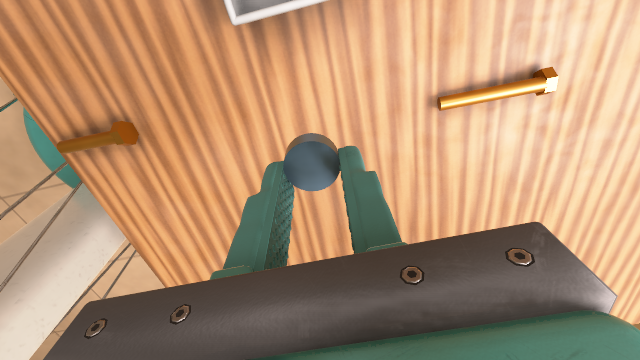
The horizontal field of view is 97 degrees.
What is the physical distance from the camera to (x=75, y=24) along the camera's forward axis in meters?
0.212

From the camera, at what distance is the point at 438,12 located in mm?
214

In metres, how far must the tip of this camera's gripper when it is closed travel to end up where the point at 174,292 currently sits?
0.096

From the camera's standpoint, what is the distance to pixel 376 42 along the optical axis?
0.224 meters

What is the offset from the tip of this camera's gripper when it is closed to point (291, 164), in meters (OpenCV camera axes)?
(-0.011, -0.002, -0.014)

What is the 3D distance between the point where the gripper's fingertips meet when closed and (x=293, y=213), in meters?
0.162

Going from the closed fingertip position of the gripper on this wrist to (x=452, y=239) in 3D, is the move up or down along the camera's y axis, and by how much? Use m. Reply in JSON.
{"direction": "down", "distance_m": 0.018}

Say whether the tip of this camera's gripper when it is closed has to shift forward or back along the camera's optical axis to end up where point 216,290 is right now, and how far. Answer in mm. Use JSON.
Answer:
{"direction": "back", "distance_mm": 87}

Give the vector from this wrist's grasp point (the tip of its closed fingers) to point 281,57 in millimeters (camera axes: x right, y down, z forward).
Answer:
(-28, -92, 75)

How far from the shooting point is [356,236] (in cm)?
8.9

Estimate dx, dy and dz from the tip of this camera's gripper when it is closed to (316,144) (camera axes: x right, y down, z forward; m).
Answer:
(0.001, -0.011, -0.019)

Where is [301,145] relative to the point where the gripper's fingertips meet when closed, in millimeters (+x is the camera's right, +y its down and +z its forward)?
(-6, -11, -19)

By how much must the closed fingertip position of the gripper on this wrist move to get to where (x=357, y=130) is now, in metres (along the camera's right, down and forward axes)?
(0.037, -0.040, 0.108)

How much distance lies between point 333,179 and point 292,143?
27mm

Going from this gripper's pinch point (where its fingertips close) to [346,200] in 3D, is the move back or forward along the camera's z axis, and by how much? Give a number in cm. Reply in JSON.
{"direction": "back", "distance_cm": 4.6}

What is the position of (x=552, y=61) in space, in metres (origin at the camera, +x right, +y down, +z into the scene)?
(0.191, -0.097, 0.234)

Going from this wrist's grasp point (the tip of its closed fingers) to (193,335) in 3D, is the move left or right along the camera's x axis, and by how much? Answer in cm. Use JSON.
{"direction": "left", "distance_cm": 2.3}

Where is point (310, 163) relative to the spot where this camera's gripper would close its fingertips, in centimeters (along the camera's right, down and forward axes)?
(-0.2, -0.3, -1.4)

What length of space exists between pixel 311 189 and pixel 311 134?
0.028 meters

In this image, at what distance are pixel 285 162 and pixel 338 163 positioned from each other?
0.085ft
